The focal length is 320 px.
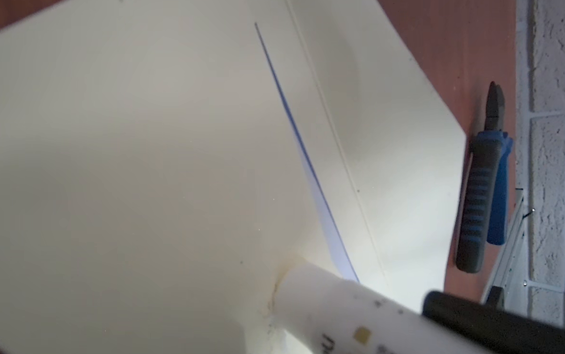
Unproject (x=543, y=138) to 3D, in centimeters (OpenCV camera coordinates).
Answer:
(36.8, -5.0, 51.0)

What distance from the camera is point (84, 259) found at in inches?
2.42

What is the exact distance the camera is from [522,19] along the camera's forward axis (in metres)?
0.476

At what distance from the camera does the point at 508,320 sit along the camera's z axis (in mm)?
70

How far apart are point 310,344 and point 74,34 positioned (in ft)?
0.302

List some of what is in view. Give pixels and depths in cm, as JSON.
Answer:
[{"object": "letter", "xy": [297, 142], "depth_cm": 11.1}]

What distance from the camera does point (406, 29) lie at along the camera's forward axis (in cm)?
18.6

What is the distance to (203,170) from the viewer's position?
83mm

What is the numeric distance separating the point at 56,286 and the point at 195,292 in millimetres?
33

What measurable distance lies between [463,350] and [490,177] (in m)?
0.242

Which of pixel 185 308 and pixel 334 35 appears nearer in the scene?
pixel 185 308

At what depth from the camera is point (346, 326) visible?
8.4 cm

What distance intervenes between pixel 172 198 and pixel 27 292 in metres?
0.034

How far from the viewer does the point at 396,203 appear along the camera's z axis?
173 millimetres

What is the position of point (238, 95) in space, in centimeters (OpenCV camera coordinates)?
(-1.3, -2.1, 9.1)

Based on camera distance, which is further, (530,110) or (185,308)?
(530,110)

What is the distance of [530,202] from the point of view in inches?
21.68

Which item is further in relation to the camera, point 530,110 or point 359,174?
point 530,110
